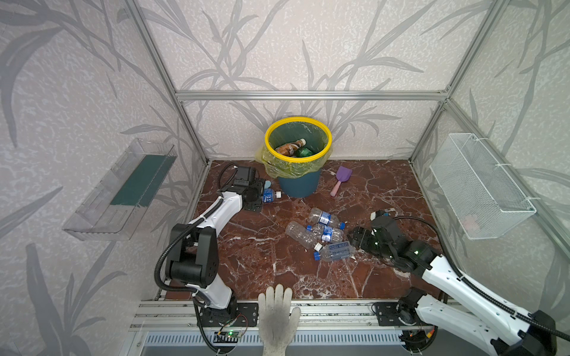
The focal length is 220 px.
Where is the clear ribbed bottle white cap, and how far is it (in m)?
(308, 238), 0.877 m
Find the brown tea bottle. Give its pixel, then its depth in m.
(286, 150), 0.978 m
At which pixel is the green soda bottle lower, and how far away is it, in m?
(300, 152), 1.024 m
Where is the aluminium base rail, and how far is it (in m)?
(242, 315), 0.743 m
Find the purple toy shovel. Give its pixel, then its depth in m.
(343, 174), 1.167 m
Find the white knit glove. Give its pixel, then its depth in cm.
(276, 321), 73.6 cm
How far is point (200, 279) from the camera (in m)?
0.461
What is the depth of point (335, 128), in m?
1.143
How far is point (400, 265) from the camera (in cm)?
55.8
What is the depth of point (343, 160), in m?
1.237
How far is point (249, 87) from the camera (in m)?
0.964
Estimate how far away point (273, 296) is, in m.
0.790
